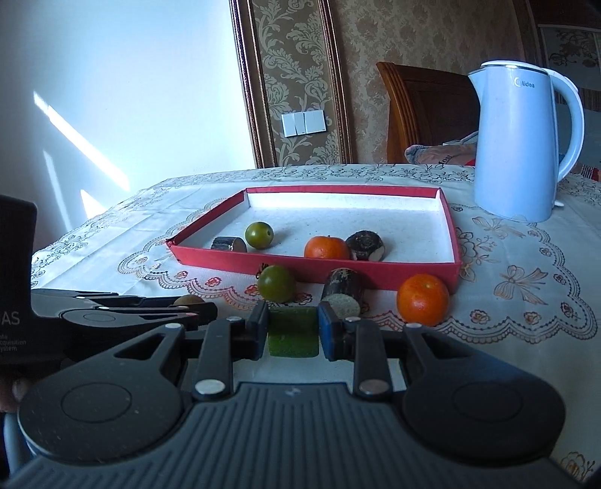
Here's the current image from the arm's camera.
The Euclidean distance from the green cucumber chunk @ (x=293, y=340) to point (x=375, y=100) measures 50.6 inches.
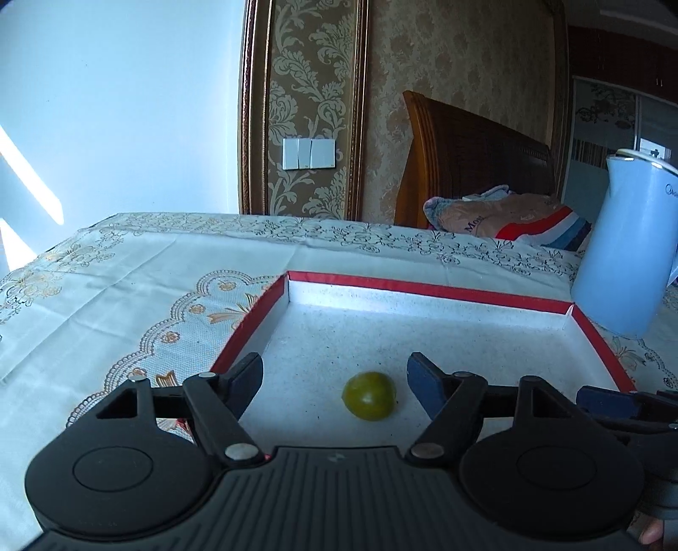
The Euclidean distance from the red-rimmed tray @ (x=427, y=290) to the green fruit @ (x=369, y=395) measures 5.7 inches.
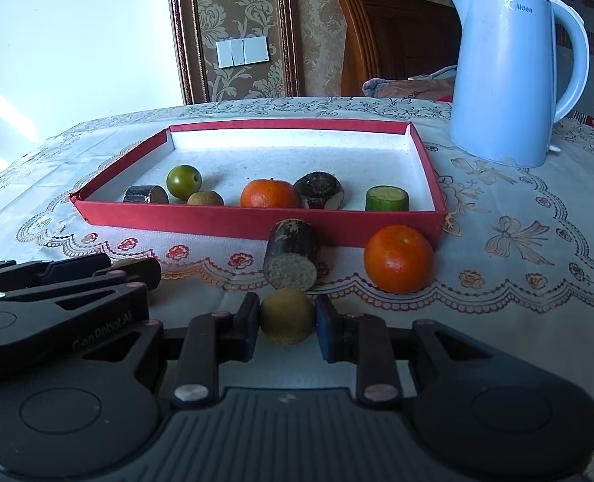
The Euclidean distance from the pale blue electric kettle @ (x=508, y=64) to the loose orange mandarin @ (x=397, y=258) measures 11.9 inches.
